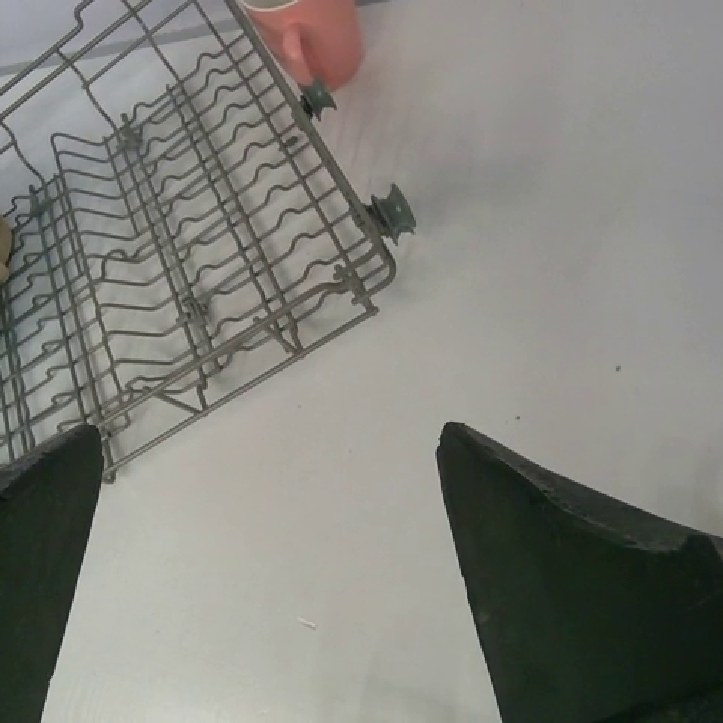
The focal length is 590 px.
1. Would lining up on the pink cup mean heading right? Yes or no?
Yes.
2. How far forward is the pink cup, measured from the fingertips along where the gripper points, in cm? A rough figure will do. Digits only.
40
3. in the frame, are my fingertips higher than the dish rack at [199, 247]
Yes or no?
No.
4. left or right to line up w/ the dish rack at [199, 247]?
left
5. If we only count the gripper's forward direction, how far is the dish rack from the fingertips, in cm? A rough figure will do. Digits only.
32
